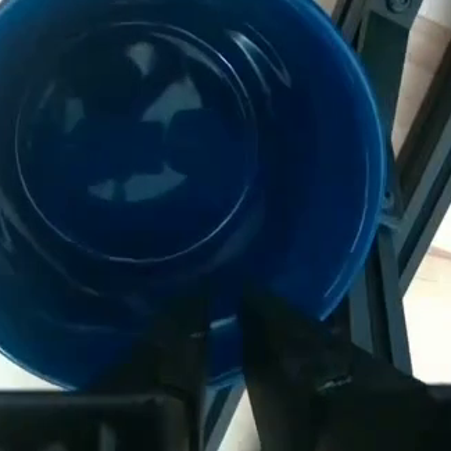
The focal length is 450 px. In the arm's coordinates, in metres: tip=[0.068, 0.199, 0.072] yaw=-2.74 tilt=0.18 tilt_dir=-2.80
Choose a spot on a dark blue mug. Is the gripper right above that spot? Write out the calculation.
Dark blue mug: at (153, 156)
Where the gripper would land: (178, 208)
Gap right in the picture ≈ -0.008 m
Gap up in the picture ≈ 0.019 m
Picture right, in the arm's axes = (cos(yaw), sin(yaw)) = (cos(-2.74), sin(-2.74)) = (-0.920, -0.391)
Picture up, in the arm's axes = (-sin(yaw), cos(yaw)) = (0.391, -0.920)
Move = gap right * picture right + gap up * picture up = -0.008 * (-0.920, -0.391) + 0.019 * (0.391, -0.920) = (0.015, -0.014) m
Target = tip + move = (0.068, 0.199) + (0.015, -0.014) = (0.083, 0.185) m
Length of the move = sqrt(0.015^2 + (-0.014)^2) = 0.021 m
Lined up (within 0.02 m)? 0.021 >= 0.02, so no
